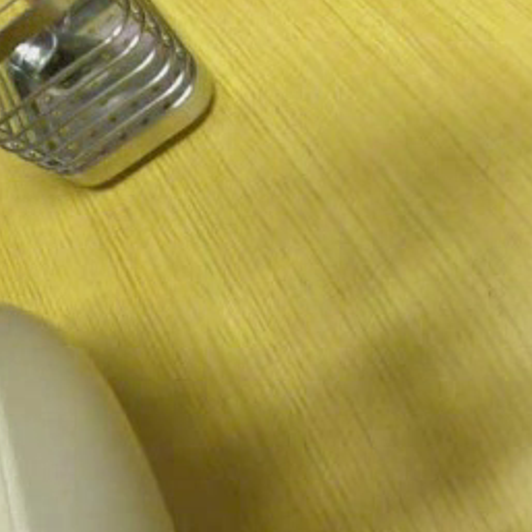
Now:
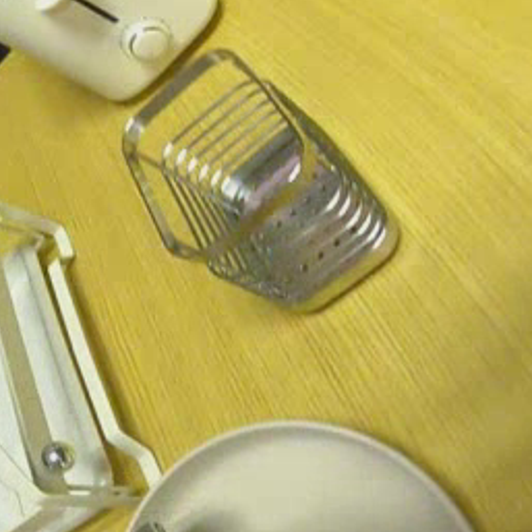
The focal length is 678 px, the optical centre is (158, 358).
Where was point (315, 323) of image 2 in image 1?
[103, 201]
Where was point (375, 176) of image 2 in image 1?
[189, 28]
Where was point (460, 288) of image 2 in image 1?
[284, 162]
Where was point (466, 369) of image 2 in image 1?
[286, 260]
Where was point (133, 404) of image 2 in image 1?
out of view
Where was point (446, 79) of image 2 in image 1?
out of view
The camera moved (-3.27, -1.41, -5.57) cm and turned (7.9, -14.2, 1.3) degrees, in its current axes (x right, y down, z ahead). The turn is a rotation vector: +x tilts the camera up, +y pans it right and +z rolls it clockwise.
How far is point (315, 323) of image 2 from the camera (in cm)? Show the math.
In image 1: (103, 201)
Lens distortion: too large to triangulate
Estimated depth ≈ 31.3 cm
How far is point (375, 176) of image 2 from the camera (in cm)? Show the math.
In image 1: (189, 28)
Lens distortion: too large to triangulate
Estimated depth ≈ 30.7 cm
